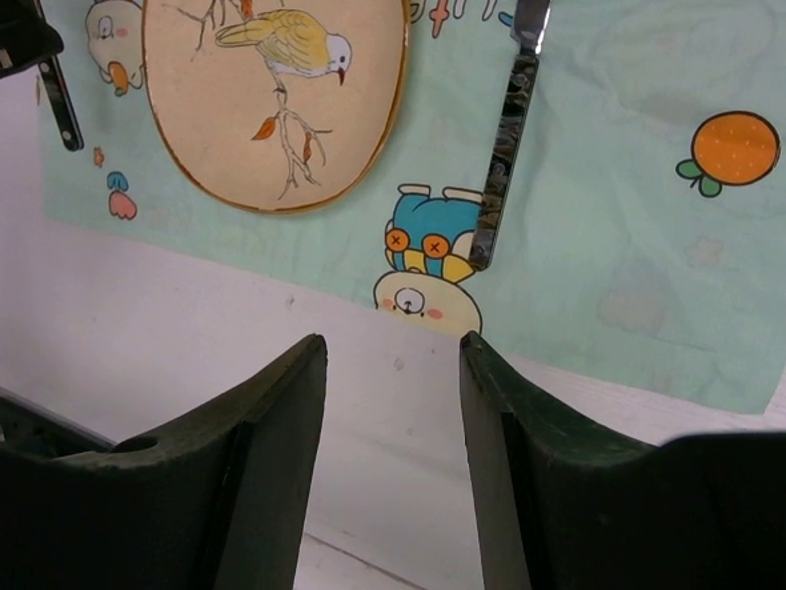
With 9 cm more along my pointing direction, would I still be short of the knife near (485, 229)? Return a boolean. True
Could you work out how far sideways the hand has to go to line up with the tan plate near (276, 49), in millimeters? 76 mm left
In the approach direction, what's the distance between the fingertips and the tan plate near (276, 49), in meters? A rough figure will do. About 0.23 m
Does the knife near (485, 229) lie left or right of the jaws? Right
